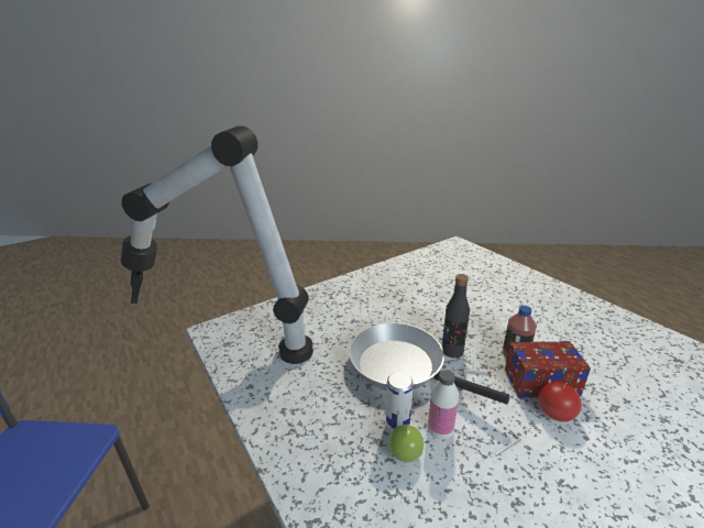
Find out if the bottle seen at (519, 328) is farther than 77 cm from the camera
yes
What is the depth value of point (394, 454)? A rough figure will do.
77 cm
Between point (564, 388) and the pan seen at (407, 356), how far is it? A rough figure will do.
37 cm
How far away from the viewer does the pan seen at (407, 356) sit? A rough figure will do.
105 cm
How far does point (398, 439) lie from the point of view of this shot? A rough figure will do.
77 cm
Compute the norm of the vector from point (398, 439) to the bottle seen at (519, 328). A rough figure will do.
44 cm
